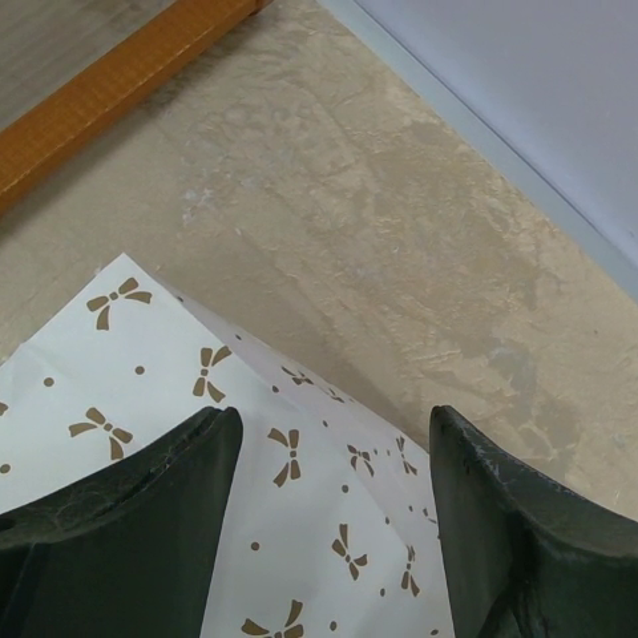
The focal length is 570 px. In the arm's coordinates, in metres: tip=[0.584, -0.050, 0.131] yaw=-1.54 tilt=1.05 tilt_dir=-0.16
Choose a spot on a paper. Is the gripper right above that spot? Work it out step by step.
Paper: at (328, 568)
Going straight down, the gripper lands at: (300, 419)
Gap right in the picture ≈ 0.009 m
Gap up in the picture ≈ -0.044 m
Picture right, in the arm's axes = (cos(yaw), sin(yaw)) = (cos(-1.54), sin(-1.54)) = (0.031, -1.000)
Picture up, in the arm's axes = (-sin(yaw), cos(yaw)) = (1.000, 0.031)
Move = gap right · picture right + gap up · picture up = 0.009 · (0.031, -1.000) + (-0.044) · (1.000, 0.031) = (-0.044, -0.010) m
New position = tip + move = (0.584, -0.050) + (-0.044, -0.010) = (0.540, -0.060) m
Distance to move = √((-0.044)² + (-0.010)²) = 0.045 m
Lined up (within 0.02 m)? 0.045 ≥ 0.02, so no
